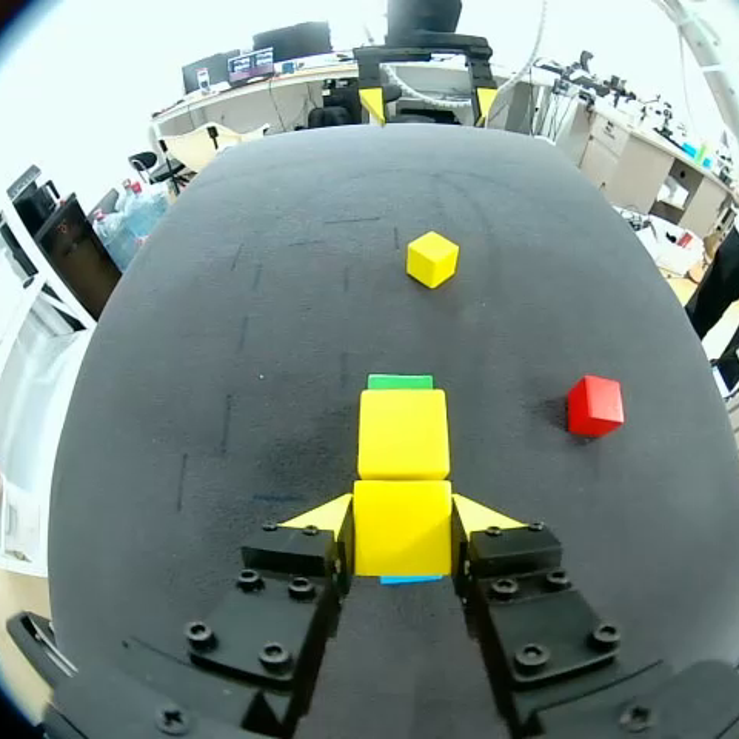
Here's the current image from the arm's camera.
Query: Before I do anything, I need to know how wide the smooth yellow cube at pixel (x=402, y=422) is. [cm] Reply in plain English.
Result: Just about 2.9 centimeters.
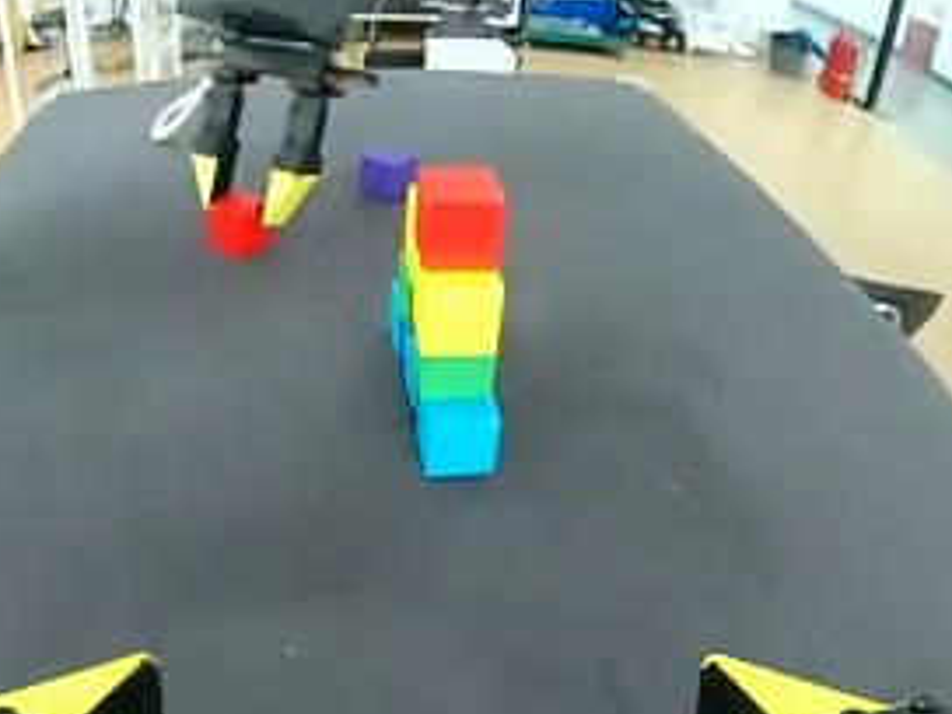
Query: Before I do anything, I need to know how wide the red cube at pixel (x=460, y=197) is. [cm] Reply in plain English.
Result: Just about 3.1 centimeters.
